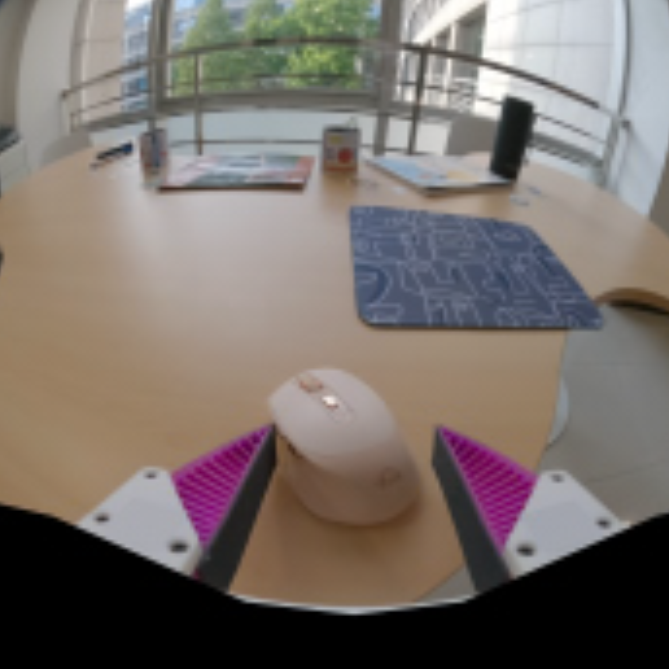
distance from camera to the point at (332,414) (centimetres)? Just the number.
17.7
How far is the point at (200,387) from where the picture was taken (centimetres)? Just the number.
23.9
Estimate depth: the point at (118,336). Use centimetres. Just the number.
26.7
Compute the depth of the point at (355,204) in camera coordinates. Use centimetres. Just the number.
48.3
